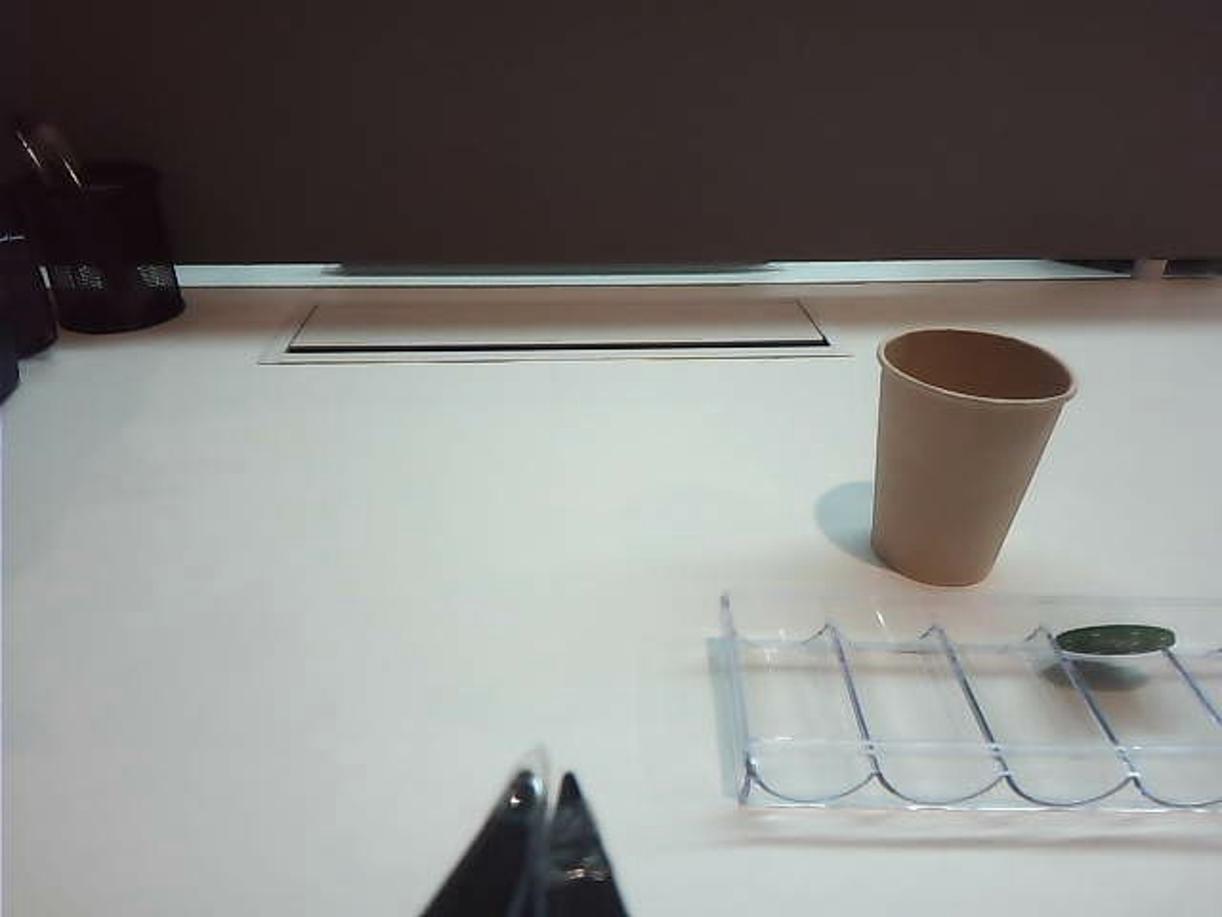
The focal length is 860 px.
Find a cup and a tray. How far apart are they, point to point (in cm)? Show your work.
Cup: at (969, 400), depth: about 32.4 cm
Tray: at (927, 717), depth: about 30.6 cm
Gap across the image: about 11.5 cm
Depth gap = 32.4 - 30.6 = 1.8 cm
Total distance = sqrt(gap across the image^2 + depth gap^2) = sqrt(11.5^2 + 1.8^2) = 11.6 cm
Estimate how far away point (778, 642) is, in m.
0.339
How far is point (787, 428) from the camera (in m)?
0.498
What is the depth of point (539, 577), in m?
0.372
